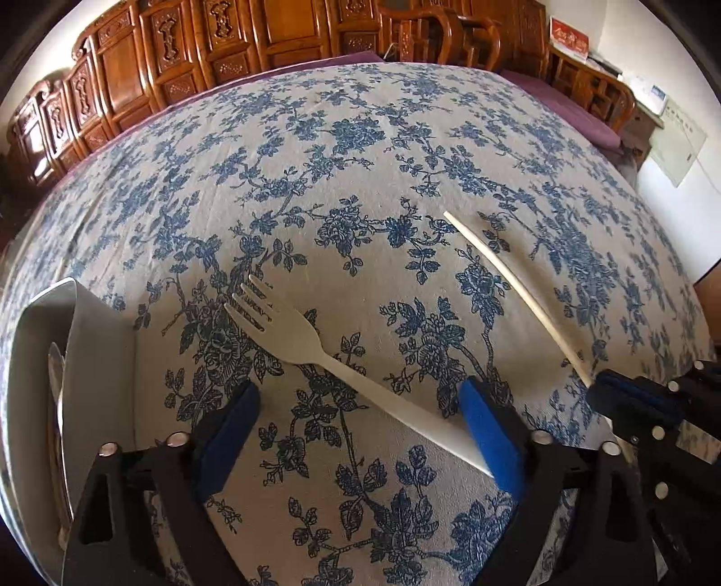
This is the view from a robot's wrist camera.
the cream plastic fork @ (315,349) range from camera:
12.6cm.
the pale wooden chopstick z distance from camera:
14.0cm.
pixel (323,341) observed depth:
13.0cm.
